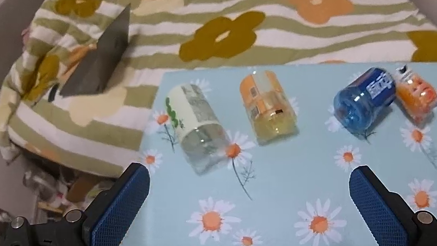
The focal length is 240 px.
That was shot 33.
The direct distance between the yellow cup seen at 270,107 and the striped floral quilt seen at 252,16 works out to 57.3 centimetres.
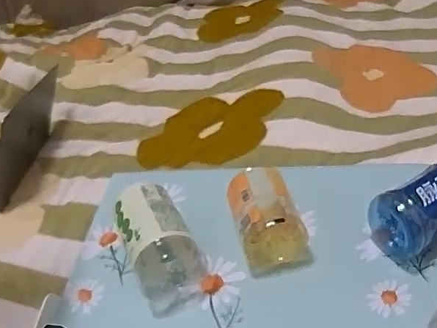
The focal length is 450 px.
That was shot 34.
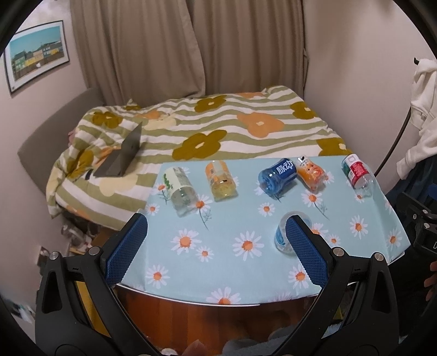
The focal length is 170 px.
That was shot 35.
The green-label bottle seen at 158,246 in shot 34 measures 5.8 centimetres across.
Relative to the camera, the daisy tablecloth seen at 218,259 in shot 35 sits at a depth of 30.0 centimetres.
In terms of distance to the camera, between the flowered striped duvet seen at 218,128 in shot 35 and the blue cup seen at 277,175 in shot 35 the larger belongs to the flowered striped duvet.
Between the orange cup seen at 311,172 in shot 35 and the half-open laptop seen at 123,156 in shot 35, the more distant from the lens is the half-open laptop.
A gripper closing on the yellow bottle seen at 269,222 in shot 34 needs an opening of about 5.3 centimetres.
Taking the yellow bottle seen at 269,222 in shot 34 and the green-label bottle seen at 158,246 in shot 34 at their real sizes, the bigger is the green-label bottle.
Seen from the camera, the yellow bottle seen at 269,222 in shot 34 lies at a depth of 38.1 centimetres.
